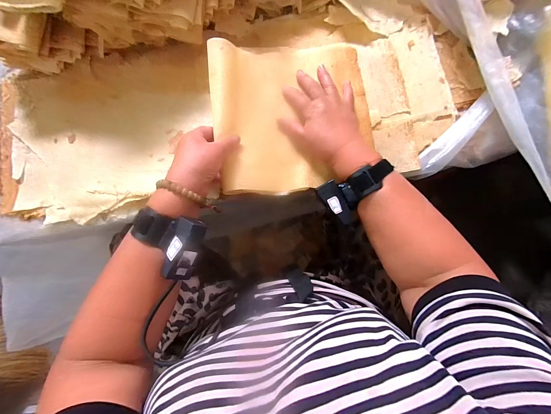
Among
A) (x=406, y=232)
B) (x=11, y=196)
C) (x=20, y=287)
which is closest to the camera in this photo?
(x=406, y=232)

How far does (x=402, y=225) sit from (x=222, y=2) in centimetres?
45.4

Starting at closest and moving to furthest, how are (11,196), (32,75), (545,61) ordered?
1. (545,61)
2. (11,196)
3. (32,75)

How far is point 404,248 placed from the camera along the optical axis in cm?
30.4

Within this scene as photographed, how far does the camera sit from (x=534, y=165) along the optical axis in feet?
1.090

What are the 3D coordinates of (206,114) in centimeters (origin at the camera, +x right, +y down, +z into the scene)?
(-12.0, -16.0, 41.8)

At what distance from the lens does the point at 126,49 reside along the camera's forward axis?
1.500 ft

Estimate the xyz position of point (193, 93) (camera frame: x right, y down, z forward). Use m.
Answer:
(-0.147, -0.203, 0.430)

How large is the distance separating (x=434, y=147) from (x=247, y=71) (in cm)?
34.2

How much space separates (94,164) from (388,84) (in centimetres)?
53.5

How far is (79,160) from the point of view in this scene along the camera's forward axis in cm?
41.7

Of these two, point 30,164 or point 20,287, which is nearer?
point 30,164

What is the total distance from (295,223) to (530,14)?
0.696m

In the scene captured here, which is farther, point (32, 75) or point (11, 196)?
point (32, 75)

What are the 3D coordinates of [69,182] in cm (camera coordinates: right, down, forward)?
(-35.3, -4.2, 41.1)

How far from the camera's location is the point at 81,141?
1.388 ft

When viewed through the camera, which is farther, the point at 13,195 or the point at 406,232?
the point at 13,195

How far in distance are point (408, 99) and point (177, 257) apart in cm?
45.2

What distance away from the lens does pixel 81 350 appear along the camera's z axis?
24.5 cm

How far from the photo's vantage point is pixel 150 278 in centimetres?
27.8

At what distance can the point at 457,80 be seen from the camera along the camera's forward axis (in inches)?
17.13

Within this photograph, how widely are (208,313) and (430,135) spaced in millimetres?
489

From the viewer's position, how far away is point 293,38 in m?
0.448
